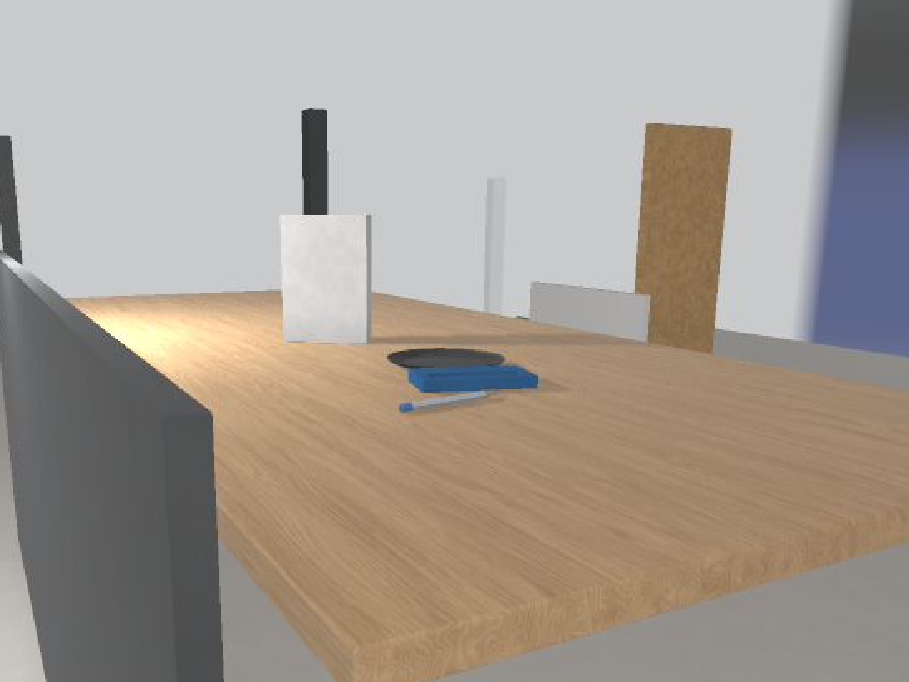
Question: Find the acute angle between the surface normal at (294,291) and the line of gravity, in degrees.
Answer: 90

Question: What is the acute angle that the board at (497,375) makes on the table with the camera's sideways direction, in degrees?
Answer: 16

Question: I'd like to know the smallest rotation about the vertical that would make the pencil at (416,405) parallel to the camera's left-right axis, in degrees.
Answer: 40

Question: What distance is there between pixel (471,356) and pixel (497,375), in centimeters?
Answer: 19.1

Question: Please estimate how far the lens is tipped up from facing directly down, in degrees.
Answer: 82

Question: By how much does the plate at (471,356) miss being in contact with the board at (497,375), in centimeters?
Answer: 1.3

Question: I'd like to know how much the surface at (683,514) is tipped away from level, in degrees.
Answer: 0

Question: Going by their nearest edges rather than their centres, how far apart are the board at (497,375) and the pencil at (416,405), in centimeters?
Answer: 3.6

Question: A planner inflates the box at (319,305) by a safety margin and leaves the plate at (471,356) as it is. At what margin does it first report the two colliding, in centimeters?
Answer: 14.3

